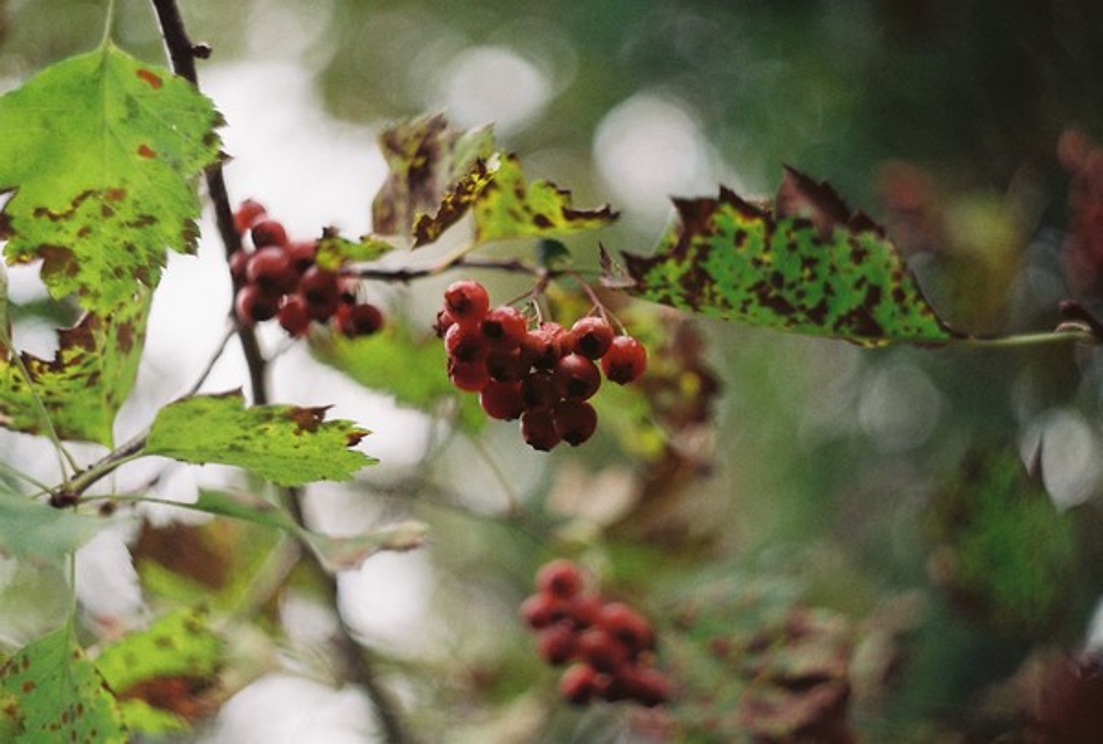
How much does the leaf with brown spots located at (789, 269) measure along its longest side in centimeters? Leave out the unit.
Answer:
7.1
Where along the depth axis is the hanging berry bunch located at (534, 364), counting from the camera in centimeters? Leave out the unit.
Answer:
35.6
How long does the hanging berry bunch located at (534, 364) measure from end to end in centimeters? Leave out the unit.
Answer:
4.5
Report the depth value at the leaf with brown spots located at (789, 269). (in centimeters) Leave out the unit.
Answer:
33.9
